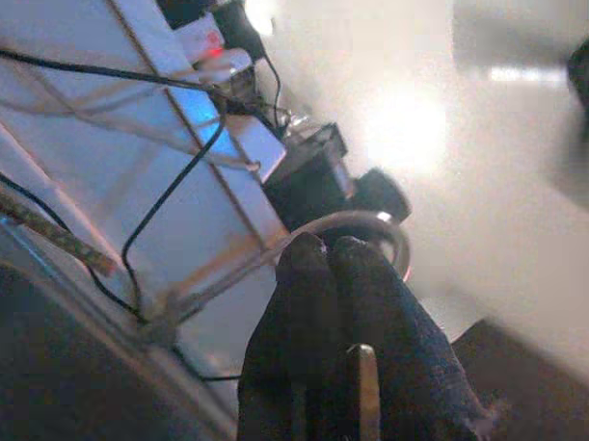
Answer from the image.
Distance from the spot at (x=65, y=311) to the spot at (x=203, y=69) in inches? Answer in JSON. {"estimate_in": 11.3}
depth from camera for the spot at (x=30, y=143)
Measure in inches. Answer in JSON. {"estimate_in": 15.5}
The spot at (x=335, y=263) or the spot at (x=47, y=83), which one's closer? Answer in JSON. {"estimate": "spot at (x=335, y=263)"}
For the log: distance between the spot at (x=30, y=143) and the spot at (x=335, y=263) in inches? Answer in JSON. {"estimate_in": 16.9}
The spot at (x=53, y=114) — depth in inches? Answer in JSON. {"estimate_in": 15.3}
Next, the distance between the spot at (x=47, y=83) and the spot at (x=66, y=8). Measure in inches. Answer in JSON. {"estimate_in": 2.9}
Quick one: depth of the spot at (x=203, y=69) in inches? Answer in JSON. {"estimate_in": 16.5}
